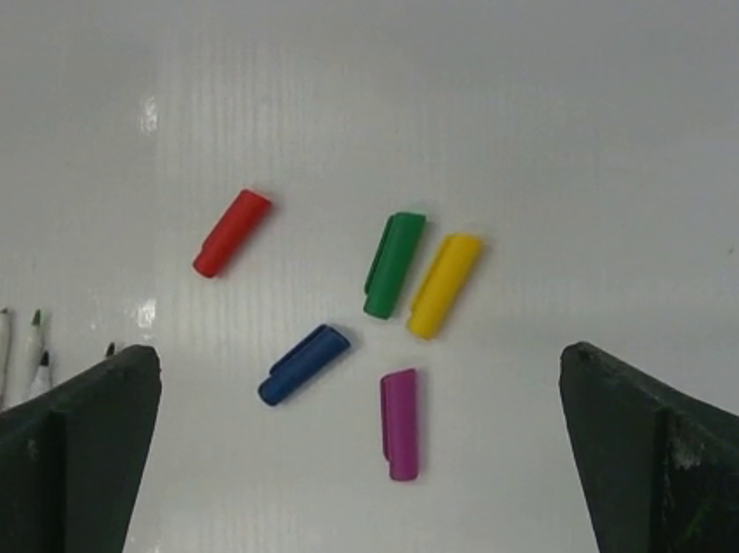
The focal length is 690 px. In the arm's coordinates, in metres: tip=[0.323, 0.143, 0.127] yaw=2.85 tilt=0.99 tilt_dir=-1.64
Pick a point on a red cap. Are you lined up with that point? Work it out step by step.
Red cap: at (249, 207)
Where the gripper would land, going straight down: (458, 346)
Offset right in the picture ~ -0.081 m
Offset up in the picture ~ 0.056 m
Picture right, in the arm's axes = (cos(yaw), sin(yaw)) = (cos(2.85), sin(2.85)) = (-0.958, 0.287)
Picture up, in the arm's axes = (-sin(yaw), cos(yaw)) = (-0.287, -0.958)
Move = offset right * picture right + offset up * picture up = -0.081 * (-0.958, 0.287) + 0.056 * (-0.287, -0.958) = (0.062, -0.077) m
New position = tip + move = (0.323, 0.143) + (0.062, -0.077) = (0.385, 0.066) m
Distance to move = sqrt(0.062**2 + (-0.077)**2) = 0.099 m
Lined up (within 0.02 m)? 0.099 >= 0.02, so no
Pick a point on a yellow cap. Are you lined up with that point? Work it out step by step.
Yellow cap: at (452, 261)
Where the gripper would land, going straight down: (458, 346)
Offset right in the picture ~ 0.000 m
Offset up in the picture ~ 0.031 m
Picture right, in the arm's axes = (cos(yaw), sin(yaw)) = (cos(2.85), sin(2.85)) = (-0.958, 0.287)
Picture up, in the arm's axes = (-sin(yaw), cos(yaw)) = (-0.287, -0.958)
Move = offset right * picture right + offset up * picture up = 0.000 * (-0.958, 0.287) + 0.031 * (-0.287, -0.958) = (-0.009, -0.030) m
New position = tip + move = (0.323, 0.143) + (-0.009, -0.030) = (0.314, 0.113) m
Distance to move = sqrt((-0.009)**2 + (-0.030)**2) = 0.031 m
Lined up (within 0.02 m)? 0.031 >= 0.02, so no
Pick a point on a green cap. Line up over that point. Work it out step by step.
Green cap: at (404, 230)
Where the gripper would land, going straight down: (458, 346)
Offset right in the picture ~ -0.017 m
Offset up in the picture ~ 0.044 m
Picture right, in the arm's axes = (cos(yaw), sin(yaw)) = (cos(2.85), sin(2.85)) = (-0.958, 0.287)
Picture up, in the arm's axes = (-sin(yaw), cos(yaw)) = (-0.287, -0.958)
Move = offset right * picture right + offset up * picture up = -0.017 * (-0.958, 0.287) + 0.044 * (-0.287, -0.958) = (0.004, -0.047) m
New position = tip + move = (0.323, 0.143) + (0.004, -0.047) = (0.327, 0.096) m
Distance to move = sqrt(0.004**2 + (-0.047)**2) = 0.047 m
Lined up to begin with (within 0.02 m)? 0.047 >= 0.02, so no
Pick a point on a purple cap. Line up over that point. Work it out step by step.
Purple cap: at (399, 386)
Where the gripper would land, going straight down: (458, 346)
Offset right in the picture ~ -0.021 m
Offset up in the picture ~ -0.015 m
Picture right, in the arm's axes = (cos(yaw), sin(yaw)) = (cos(2.85), sin(2.85)) = (-0.958, 0.287)
Picture up, in the arm's axes = (-sin(yaw), cos(yaw)) = (-0.287, -0.958)
Move = offset right * picture right + offset up * picture up = -0.021 * (-0.958, 0.287) + (-0.015) * (-0.287, -0.958) = (0.024, 0.008) m
New position = tip + move = (0.323, 0.143) + (0.024, 0.008) = (0.347, 0.151) m
Distance to move = sqrt(0.024**2 + 0.008**2) = 0.025 m
Lined up to begin with (within 0.02 m)? 0.025 >= 0.02, so no
